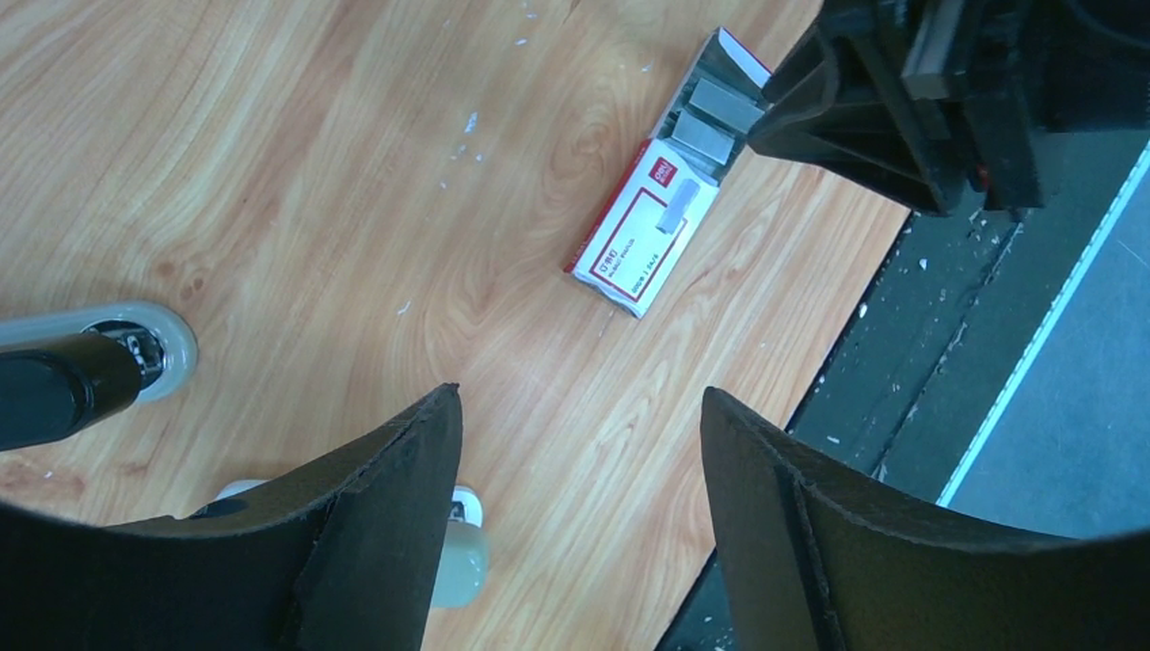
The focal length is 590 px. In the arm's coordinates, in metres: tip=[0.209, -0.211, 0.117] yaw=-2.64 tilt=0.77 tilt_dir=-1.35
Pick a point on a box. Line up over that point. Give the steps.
Box: pixel (665, 195)
Where the gripper would land: (514, 330)
Error right in the image ≈ 0.063 m
Error up in the image ≈ 0.059 m
Image right, in the arm's axes = (cos(yaw), sin(yaw)) = (cos(-2.64), sin(-2.64)) = (-0.877, -0.481)
Image up, in the arm's axes = (-sin(yaw), cos(yaw)) = (0.481, -0.877)
Move = error right × image right + error up × image up = 0.063 × (-0.877, -0.481) + 0.059 × (0.481, -0.877) = (-0.027, -0.082) m
Target = tip + move = (0.209, -0.211) + (-0.027, -0.082) = (0.182, -0.293) m
Distance to move = √((-0.027)² + (-0.082)²) = 0.086 m
Lined up to begin with (within 0.02 m)? 0.086 ≥ 0.02, so no
